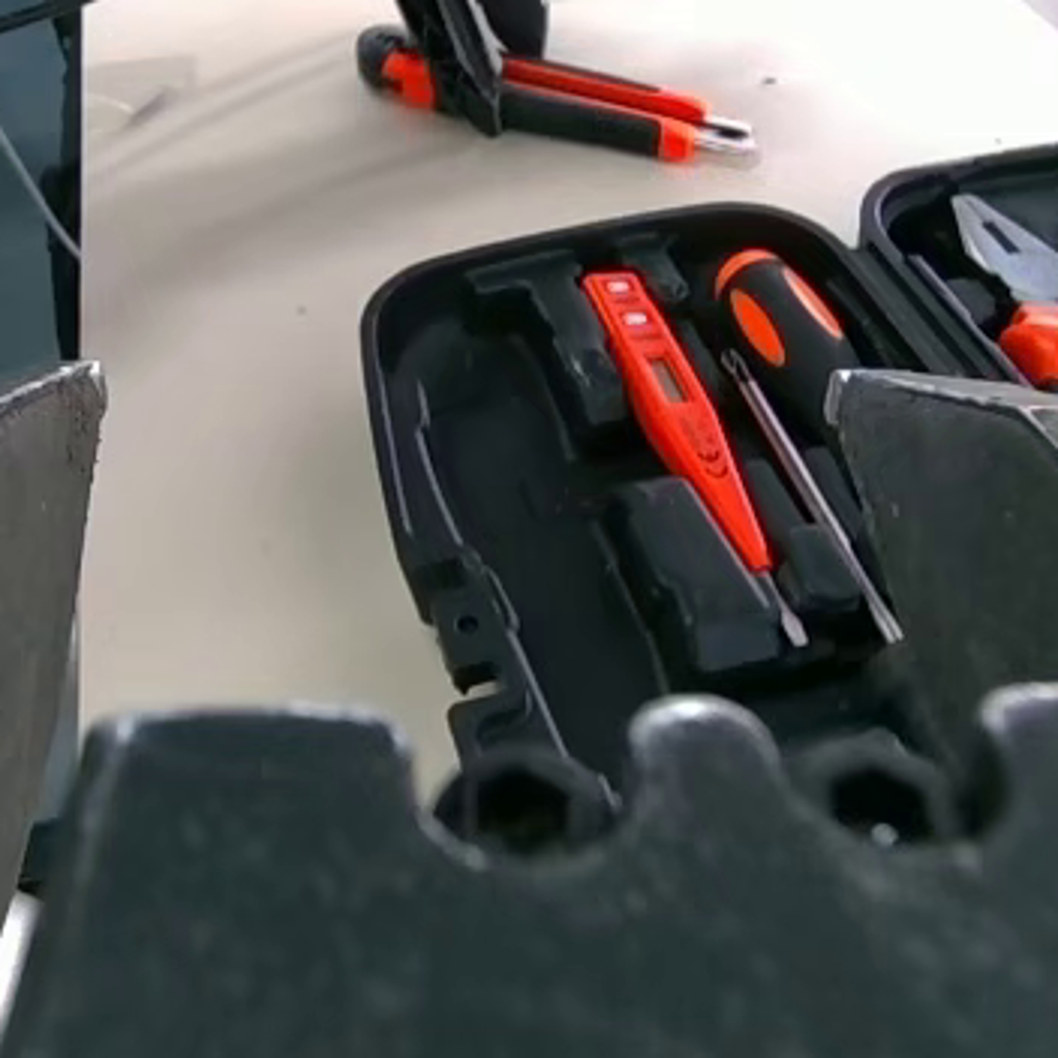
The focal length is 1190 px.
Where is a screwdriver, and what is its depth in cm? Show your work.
Position in the image: (782, 326)
Opposite edges: (751, 368), (836, 317)
Span in the image = sqrt((836 - 751)**2 + (368 - 317)**2) = 99 px
Real span ~ 2.6 cm
Depth = focal length * real span / span in the image = 1190 * 2.6 / 99 = 31.3 cm
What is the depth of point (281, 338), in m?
0.358
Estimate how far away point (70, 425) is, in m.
0.095
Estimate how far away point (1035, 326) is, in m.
0.303
